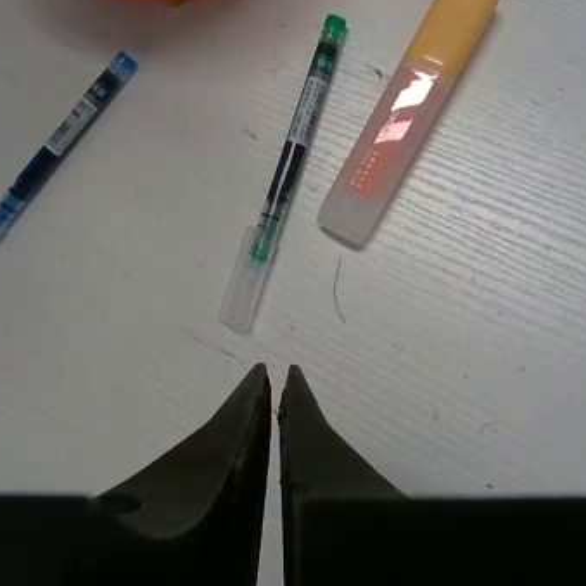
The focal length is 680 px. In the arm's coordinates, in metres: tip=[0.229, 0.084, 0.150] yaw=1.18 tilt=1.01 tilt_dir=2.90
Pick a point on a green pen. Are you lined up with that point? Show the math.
Green pen: pixel (260, 242)
Going straight down, the gripper lands at: (362, 380)
Error right in the image ≈ -0.043 m
Error up in the image ≈ 0.058 m
Image right, in the arm's axes = (cos(yaw), sin(yaw)) = (cos(1.18), sin(1.18)) = (0.381, 0.925)
Image up, in the arm's axes = (-sin(yaw), cos(yaw)) = (-0.925, 0.381)
Move = error right · image right + error up · image up = -0.043 · (0.381, 0.925) + 0.058 · (-0.925, 0.381) = (-0.070, -0.018) m
New position = tip + move = (0.229, 0.084) + (-0.070, -0.018) = (0.159, 0.066) m
Distance to move = √((-0.070)² + (-0.018)²) = 0.072 m
Lined up (within 0.02 m)? 0.072 ≥ 0.02, so no
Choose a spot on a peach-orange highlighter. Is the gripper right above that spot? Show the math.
Peach-orange highlighter: pixel (452, 28)
Going straight down, the gripper lands at: (362, 380)
Error right in the image ≈ 0.038 m
Error up in the image ≈ 0.140 m
Image right, in the arm's axes = (cos(yaw), sin(yaw)) = (cos(1.18), sin(1.18)) = (0.381, 0.925)
Image up, in the arm's axes = (-sin(yaw), cos(yaw)) = (-0.925, 0.381)
Move = error right · image right + error up · image up = 0.038 · (0.381, 0.925) + 0.140 · (-0.925, 0.381) = (-0.115, 0.088) m
New position = tip + move = (0.229, 0.084) + (-0.115, 0.088) = (0.114, 0.172) m
Distance to move = √((-0.115)² + 0.088²) = 0.145 m
Lined up (within 0.02 m)? 0.145 ≥ 0.02, so no
